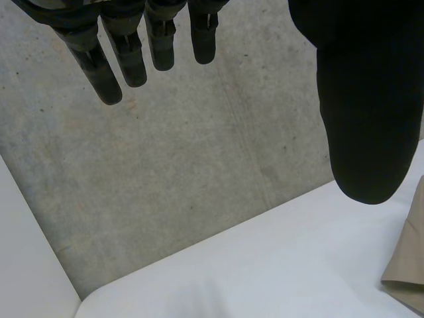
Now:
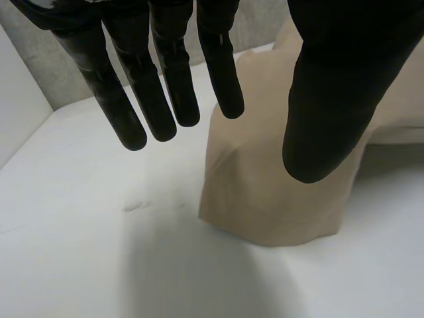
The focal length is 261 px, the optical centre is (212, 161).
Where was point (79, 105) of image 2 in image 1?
[109, 293]
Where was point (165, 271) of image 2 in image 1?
out of view
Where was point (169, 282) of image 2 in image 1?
out of view
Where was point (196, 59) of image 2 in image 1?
[226, 223]
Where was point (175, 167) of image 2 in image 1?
out of view
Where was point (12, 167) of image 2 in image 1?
out of view
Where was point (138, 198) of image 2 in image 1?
out of view
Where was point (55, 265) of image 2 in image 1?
out of view
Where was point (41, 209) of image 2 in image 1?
out of view
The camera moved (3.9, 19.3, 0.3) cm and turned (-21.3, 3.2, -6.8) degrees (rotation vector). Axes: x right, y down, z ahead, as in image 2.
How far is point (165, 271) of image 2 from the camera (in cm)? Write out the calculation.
Same point in image 1: out of view, so can't triangulate
Estimated depth ~ 18.7 cm
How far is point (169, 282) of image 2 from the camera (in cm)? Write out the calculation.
Same point in image 1: out of view, so can't triangulate
Estimated depth ~ 17.9 cm
